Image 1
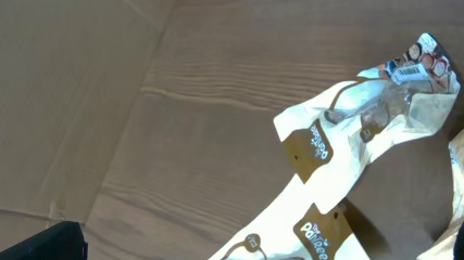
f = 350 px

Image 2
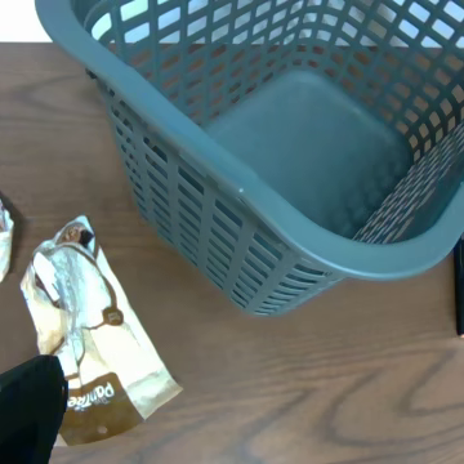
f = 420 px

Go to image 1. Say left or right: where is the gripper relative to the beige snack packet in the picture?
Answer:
Left.
